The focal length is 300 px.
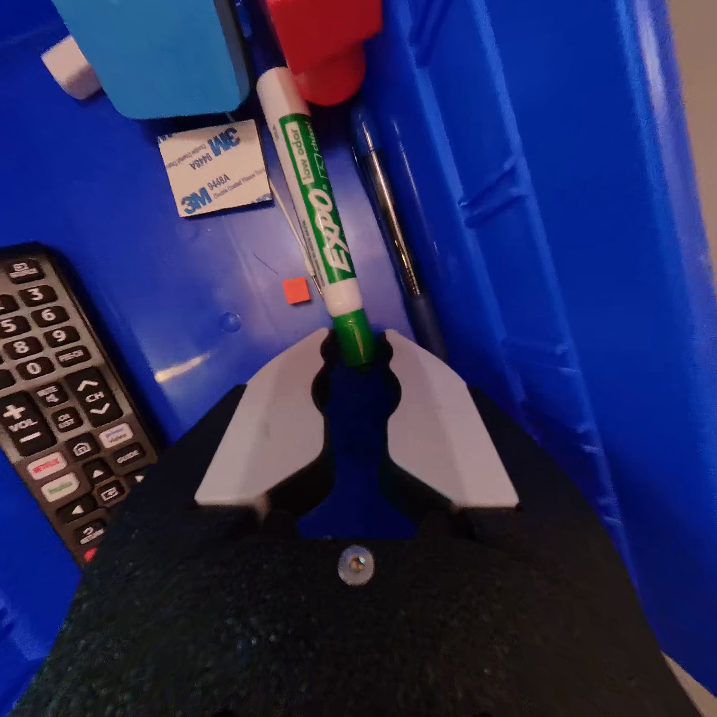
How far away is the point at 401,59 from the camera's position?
0.089m

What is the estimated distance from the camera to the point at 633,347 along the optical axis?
0.061m

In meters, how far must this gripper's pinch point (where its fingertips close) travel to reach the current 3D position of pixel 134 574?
0.110

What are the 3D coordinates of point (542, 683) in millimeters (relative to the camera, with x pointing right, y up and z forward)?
(23, -41, 38)

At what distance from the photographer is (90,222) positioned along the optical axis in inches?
5.20

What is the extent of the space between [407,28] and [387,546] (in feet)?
0.418

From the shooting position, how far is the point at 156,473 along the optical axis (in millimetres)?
68

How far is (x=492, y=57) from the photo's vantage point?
0.064m

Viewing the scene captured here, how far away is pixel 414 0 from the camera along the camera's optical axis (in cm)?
7.7

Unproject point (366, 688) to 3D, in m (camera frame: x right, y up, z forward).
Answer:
(0.001, -0.041, 0.038)

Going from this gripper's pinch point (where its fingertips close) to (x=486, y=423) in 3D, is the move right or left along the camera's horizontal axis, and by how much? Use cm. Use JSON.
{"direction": "right", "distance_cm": 3.5}

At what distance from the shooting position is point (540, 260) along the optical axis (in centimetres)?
7.3

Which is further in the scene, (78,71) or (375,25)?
(78,71)

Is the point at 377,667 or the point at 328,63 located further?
the point at 328,63

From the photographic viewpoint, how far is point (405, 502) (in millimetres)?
76

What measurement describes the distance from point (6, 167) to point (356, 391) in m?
0.179

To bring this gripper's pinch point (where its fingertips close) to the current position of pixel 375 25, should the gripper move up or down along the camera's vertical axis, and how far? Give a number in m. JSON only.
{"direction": "up", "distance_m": 0.089}

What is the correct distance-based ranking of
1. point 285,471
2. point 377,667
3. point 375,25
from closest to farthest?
point 377,667 → point 285,471 → point 375,25

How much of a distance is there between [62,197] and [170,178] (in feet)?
0.163

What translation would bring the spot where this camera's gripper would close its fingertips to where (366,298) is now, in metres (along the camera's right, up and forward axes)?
(0.004, 0.019, 0.003)

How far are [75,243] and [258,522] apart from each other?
5.97 inches

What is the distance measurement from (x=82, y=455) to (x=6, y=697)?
0.076 m

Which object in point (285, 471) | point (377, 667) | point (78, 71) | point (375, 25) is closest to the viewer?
point (377, 667)

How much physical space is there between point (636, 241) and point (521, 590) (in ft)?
0.201

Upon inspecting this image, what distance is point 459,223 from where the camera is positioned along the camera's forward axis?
9.6 centimetres

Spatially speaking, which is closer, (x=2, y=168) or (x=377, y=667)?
(x=377, y=667)

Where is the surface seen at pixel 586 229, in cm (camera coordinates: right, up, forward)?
(4.6, 2.6, 6.0)
